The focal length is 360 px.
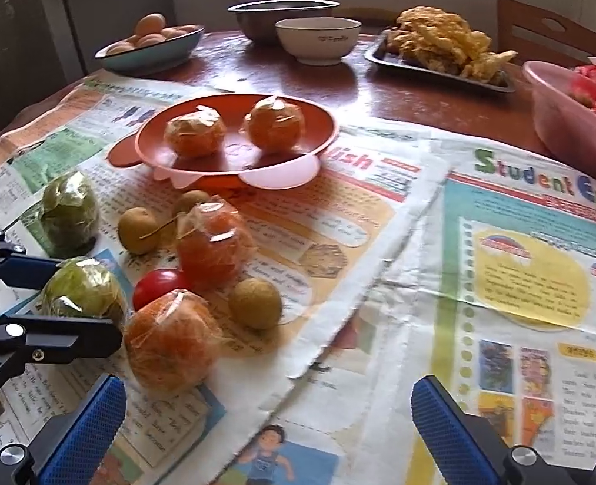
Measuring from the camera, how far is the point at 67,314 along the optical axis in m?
0.13

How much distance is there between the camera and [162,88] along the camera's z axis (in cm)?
39.5

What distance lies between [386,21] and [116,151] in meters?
1.19

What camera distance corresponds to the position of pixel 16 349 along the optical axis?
0.10 m

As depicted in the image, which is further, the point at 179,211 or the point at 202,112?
the point at 202,112

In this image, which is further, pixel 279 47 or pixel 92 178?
pixel 279 47

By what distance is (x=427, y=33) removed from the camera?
414 millimetres

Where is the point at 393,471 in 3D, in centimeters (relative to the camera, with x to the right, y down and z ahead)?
(3.9, 8.6, 11.5)

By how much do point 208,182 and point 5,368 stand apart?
154 mm

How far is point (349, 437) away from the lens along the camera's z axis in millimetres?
127

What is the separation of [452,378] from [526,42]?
3.831ft

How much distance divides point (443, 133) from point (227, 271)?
0.775 ft

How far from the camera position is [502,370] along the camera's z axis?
14.3cm

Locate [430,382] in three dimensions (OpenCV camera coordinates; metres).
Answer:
(0.043, 0.043, 0.104)

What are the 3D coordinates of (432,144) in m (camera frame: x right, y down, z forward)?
(0.113, -0.084, 0.283)

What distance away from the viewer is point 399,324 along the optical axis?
6.48 inches

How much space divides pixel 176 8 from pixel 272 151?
51.18 inches

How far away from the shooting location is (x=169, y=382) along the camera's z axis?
124mm

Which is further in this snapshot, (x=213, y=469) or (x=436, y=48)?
(x=436, y=48)

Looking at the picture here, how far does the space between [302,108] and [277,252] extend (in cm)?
15.0

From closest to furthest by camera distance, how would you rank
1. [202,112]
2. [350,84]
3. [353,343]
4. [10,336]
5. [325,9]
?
[10,336], [353,343], [202,112], [350,84], [325,9]

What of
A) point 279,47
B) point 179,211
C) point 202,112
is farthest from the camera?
point 279,47

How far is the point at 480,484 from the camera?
2.46 inches
